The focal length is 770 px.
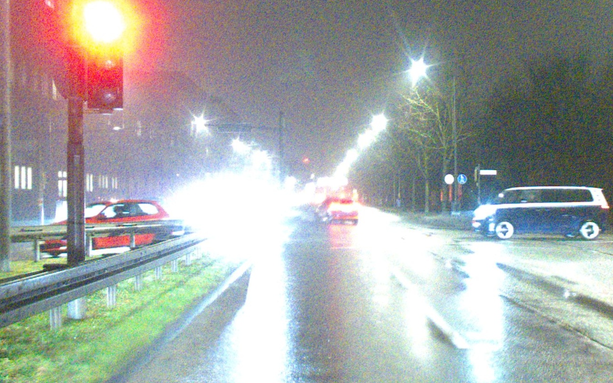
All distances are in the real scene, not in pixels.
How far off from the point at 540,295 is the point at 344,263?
601 centimetres

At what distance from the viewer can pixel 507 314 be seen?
34.3ft

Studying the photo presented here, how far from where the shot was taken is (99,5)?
29.0 ft

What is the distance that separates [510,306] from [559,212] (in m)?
17.6

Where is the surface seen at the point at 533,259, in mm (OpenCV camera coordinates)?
(5654, 1612, 18898)

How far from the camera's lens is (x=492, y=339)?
28.6 ft

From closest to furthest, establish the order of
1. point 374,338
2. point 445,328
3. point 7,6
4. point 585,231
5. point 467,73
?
point 374,338 → point 445,328 → point 7,6 → point 585,231 → point 467,73

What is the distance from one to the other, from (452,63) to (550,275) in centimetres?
4199

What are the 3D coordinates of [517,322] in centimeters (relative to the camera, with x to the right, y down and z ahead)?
(271, 161, 977)

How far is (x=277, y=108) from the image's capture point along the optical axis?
4217cm

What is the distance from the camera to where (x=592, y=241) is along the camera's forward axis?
25.7 metres

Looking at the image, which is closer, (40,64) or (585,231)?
(585,231)

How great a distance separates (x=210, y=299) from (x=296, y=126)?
3133 cm

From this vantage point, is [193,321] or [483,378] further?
[193,321]

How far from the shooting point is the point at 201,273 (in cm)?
1357

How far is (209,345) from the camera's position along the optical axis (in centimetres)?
831

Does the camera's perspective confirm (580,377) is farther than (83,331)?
No

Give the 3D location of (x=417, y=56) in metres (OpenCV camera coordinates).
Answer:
(8.53, -9.83, 58.56)

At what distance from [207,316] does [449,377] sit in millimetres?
4383

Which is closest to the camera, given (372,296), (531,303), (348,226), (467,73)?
(531,303)

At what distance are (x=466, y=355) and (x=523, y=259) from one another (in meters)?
11.8

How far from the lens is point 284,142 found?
4574 centimetres

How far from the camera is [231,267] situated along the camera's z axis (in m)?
15.3
